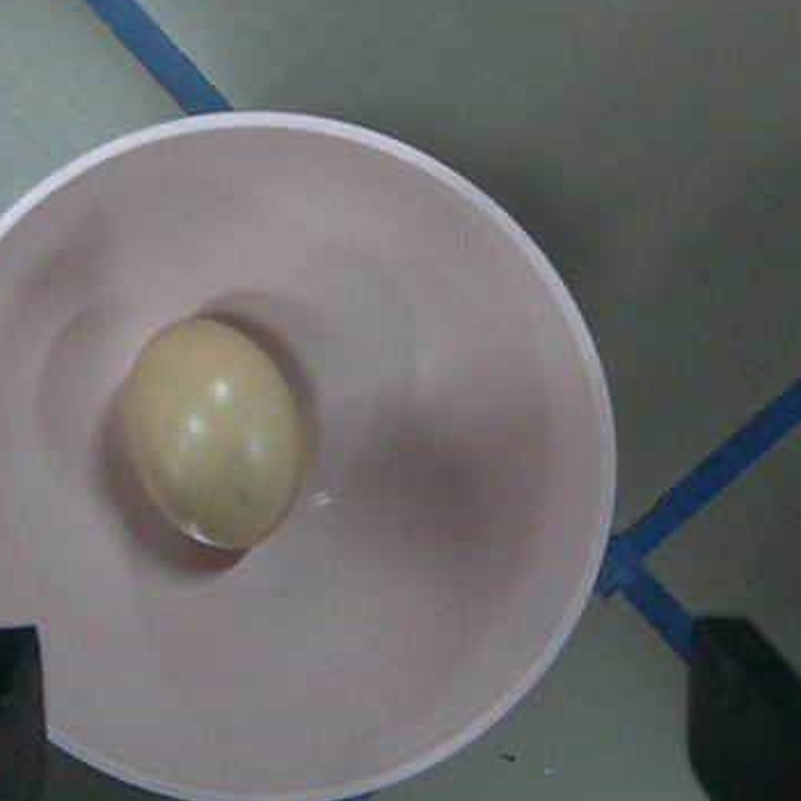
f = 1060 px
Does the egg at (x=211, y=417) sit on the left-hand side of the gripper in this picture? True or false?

true

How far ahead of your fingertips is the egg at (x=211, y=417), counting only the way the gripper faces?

approximately 9.5 cm

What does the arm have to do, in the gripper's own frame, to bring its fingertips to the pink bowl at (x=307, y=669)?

0.6 cm to the left, 5.0 cm down and 9.3 cm forward

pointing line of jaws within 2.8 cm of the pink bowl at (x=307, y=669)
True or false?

false

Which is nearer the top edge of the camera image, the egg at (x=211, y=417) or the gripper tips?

the egg at (x=211, y=417)

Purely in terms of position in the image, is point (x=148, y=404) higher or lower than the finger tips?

higher

